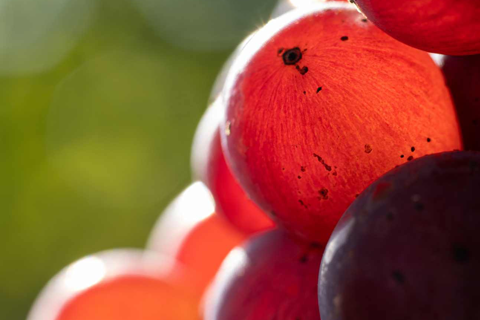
* **the grape at (328,113) camera distance (cm):** 4.5
* **pixel (329,140) camera distance (cm):** 4.5
* **measured depth of pixel (277,319) (cm):** 5.0
* **pixel (449,121) distance from viewpoint (cm):** 4.7
* **pixel (323,41) distance to camera (cm):** 4.6
